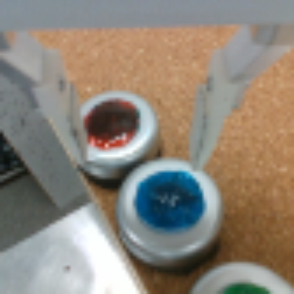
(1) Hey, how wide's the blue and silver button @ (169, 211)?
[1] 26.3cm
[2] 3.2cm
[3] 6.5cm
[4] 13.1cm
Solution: [3]
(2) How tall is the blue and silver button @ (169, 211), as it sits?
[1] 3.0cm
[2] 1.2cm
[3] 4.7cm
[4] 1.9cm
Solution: [3]
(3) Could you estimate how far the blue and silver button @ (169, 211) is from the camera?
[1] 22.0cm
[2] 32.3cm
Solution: [1]
